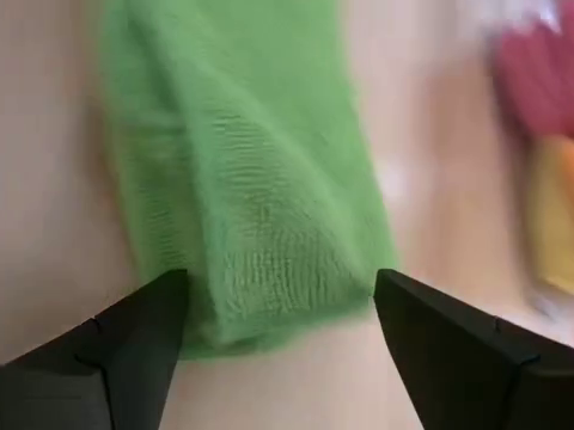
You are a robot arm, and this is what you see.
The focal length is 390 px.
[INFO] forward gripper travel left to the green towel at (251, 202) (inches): 1.0
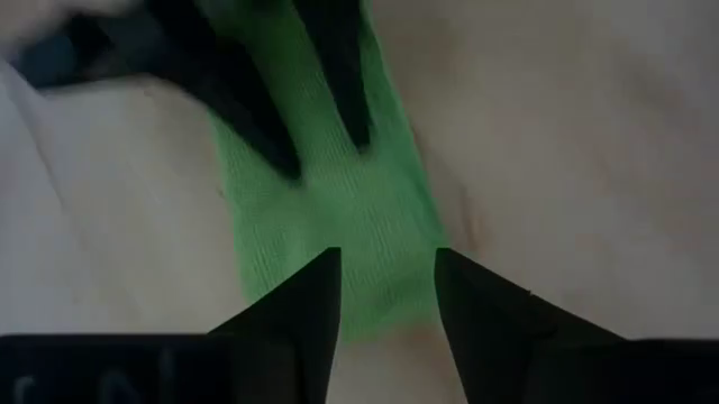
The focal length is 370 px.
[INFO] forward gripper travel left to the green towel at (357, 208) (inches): 2.4
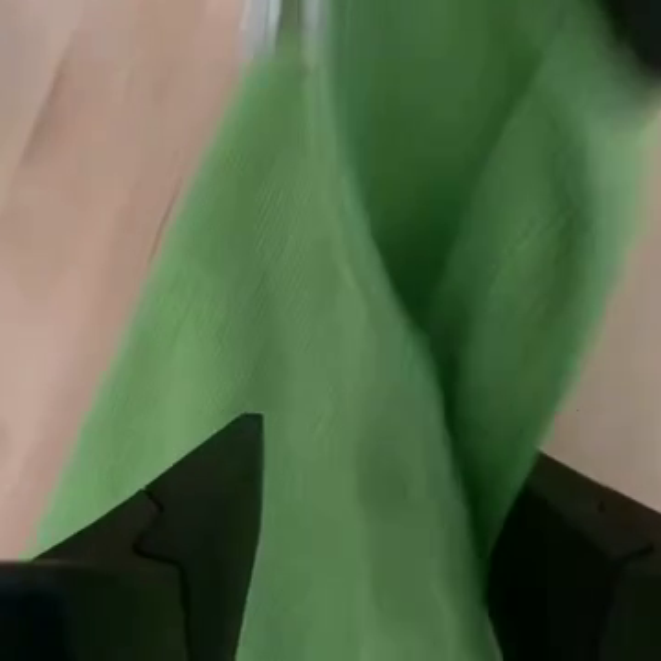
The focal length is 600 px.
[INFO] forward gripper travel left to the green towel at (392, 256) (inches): 2.3
